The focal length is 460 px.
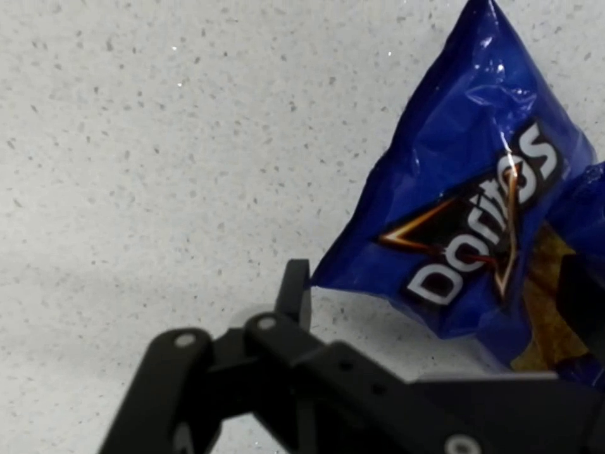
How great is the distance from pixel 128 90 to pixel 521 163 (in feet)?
0.54

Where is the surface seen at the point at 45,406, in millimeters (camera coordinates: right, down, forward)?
(-145, 102, 280)

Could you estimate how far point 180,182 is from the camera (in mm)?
221

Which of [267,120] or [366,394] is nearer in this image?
[366,394]

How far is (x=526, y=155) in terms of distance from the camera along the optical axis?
5.64 inches

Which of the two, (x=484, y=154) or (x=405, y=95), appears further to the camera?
(x=405, y=95)

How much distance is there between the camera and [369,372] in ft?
0.29

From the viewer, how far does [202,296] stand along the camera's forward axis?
0.24m

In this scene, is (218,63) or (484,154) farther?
(218,63)

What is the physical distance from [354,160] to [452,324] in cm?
8.2

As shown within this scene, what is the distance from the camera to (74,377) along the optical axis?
27.0cm

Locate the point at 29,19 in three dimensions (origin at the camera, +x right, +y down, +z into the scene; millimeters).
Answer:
(-113, -87, 204)

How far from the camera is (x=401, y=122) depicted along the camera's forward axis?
0.17 m

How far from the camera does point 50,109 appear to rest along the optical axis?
0.22 meters

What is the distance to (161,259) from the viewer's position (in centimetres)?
23.7

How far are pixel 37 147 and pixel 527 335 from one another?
225 mm

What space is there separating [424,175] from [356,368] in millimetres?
96

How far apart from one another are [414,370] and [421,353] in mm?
11

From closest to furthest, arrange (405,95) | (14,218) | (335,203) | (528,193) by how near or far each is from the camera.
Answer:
(528,193)
(405,95)
(335,203)
(14,218)

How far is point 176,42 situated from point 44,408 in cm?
21.9

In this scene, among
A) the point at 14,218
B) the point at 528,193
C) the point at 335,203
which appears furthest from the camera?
the point at 14,218

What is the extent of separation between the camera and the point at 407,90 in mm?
192

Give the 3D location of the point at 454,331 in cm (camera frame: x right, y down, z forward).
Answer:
(6.2, 4.2, 18.3)
